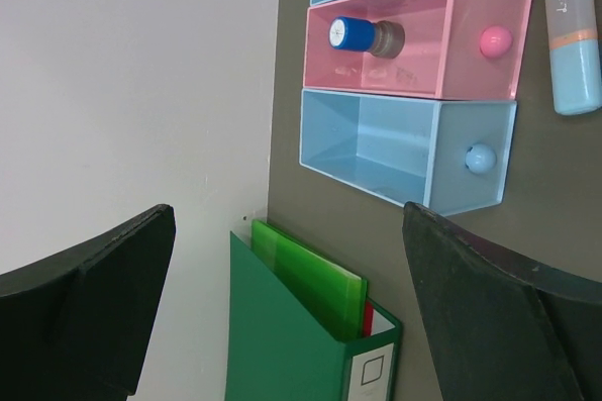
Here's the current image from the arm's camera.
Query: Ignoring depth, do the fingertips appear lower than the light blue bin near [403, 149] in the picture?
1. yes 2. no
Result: 1. yes
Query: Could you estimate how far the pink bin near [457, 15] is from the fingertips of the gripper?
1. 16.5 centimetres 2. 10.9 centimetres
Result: 1. 16.5 centimetres
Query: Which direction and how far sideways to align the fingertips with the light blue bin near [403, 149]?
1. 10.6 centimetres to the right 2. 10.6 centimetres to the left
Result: 1. 10.6 centimetres to the right
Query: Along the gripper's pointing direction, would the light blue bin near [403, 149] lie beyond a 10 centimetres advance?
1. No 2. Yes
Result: 2. Yes
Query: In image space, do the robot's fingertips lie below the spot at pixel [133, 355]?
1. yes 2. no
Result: 2. no
